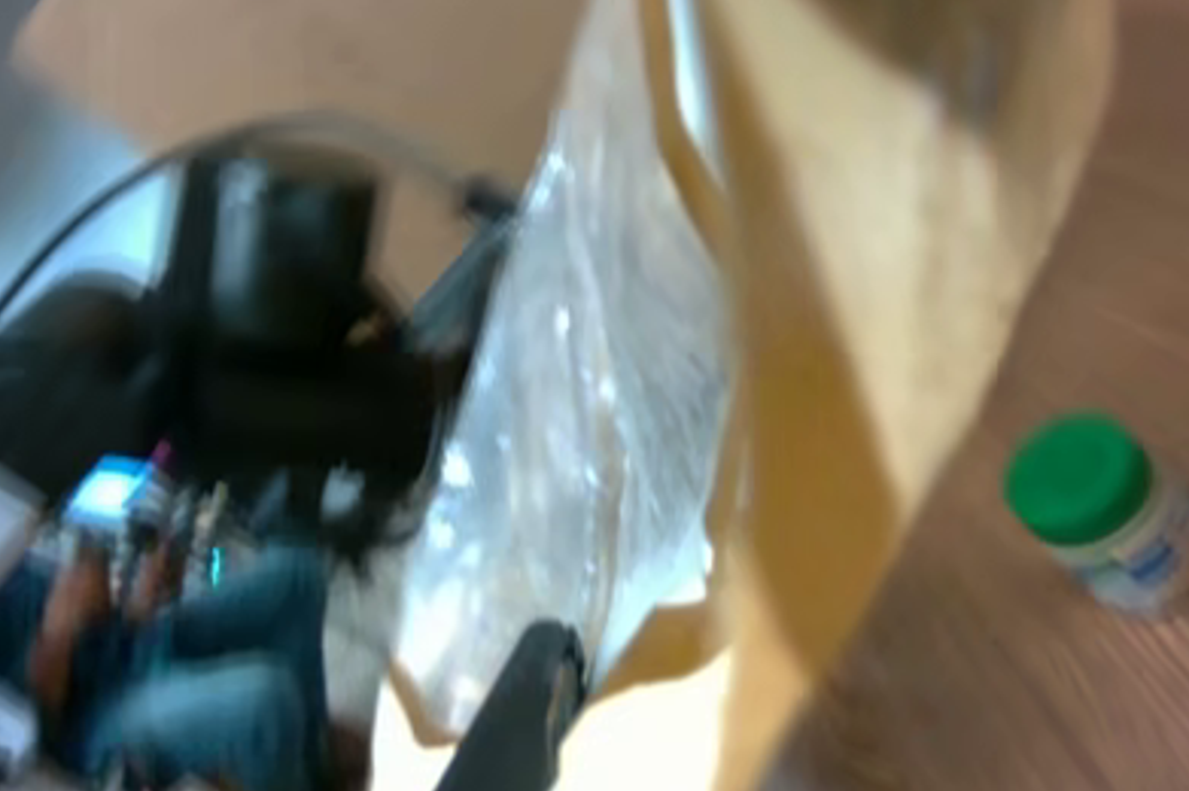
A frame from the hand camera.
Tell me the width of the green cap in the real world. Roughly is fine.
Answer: approx. 6 centimeters
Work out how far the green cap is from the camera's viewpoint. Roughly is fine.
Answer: approx. 46 centimeters
